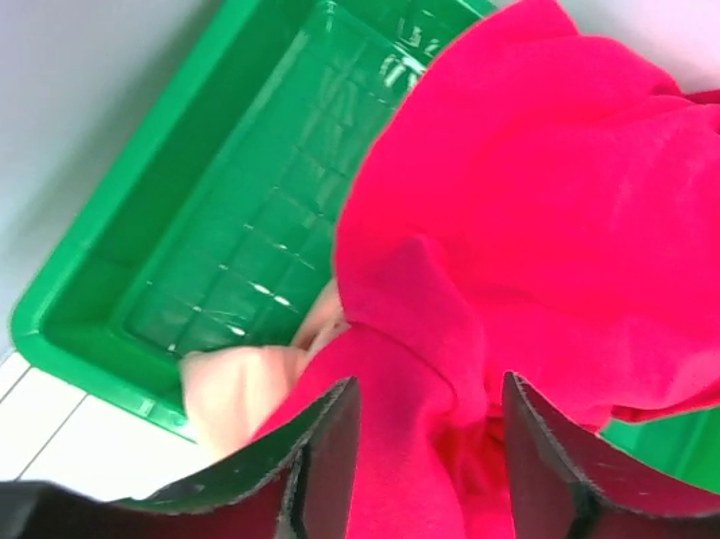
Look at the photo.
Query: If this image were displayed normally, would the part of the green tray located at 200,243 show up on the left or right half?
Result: left
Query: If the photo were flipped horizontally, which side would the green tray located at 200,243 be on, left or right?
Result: right
